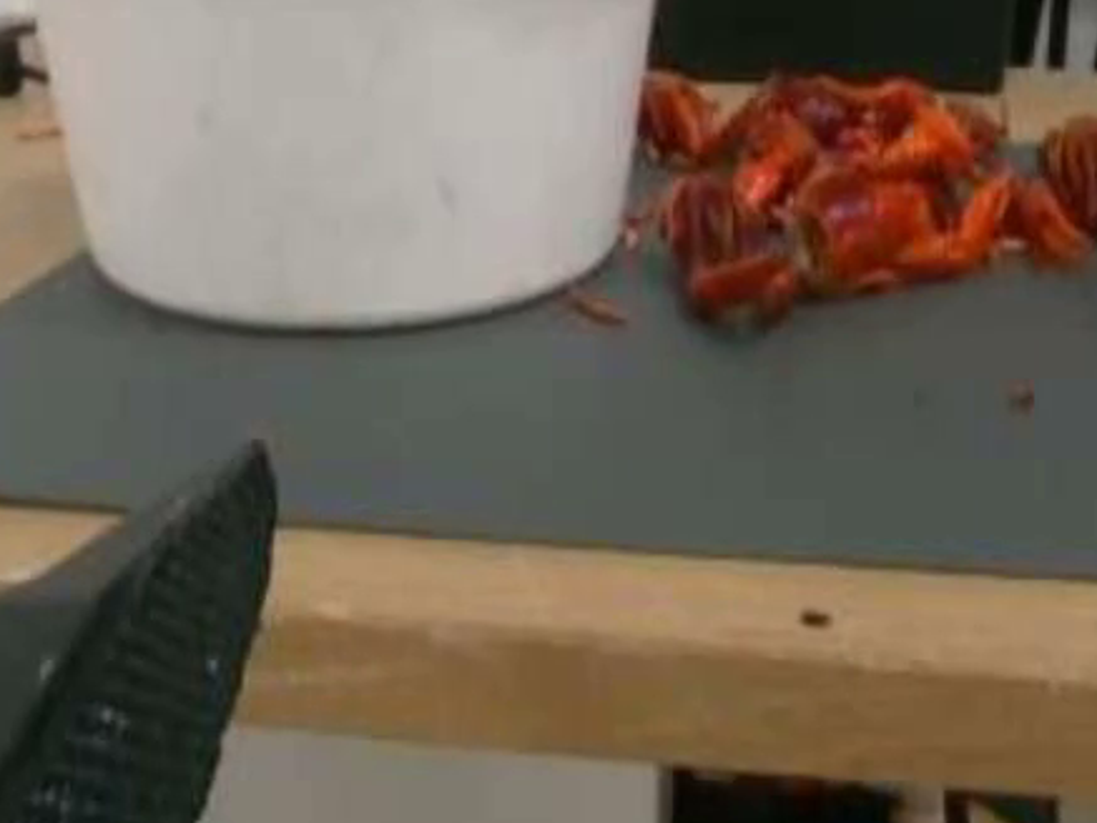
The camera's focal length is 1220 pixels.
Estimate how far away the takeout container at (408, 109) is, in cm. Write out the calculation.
Physical span: about 17.9 cm
Opposite edges: (54, 96), (631, 118)
Span in the image = sqrt((631 - 54)^2 + (118 - 96)^2) = 577 px
Distance from the camera = focal length * physical span / span in the image = 1220 * 17.9 / 577 = 37.8 cm
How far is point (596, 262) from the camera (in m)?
0.424
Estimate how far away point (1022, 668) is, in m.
0.239
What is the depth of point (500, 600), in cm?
25.5
